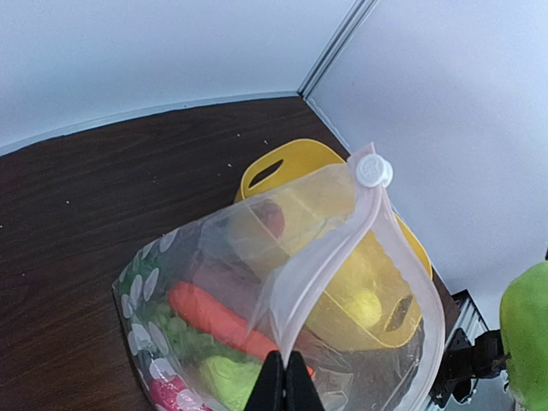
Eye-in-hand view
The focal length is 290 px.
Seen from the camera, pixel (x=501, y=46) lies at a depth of 39.4cm.
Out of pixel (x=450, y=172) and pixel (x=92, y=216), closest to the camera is pixel (x=92, y=216).
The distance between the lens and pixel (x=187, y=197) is 43.0cm.
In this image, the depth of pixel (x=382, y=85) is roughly 61.5cm.
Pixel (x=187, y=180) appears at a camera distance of 44.4cm.
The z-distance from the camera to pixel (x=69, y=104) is 36.8cm.
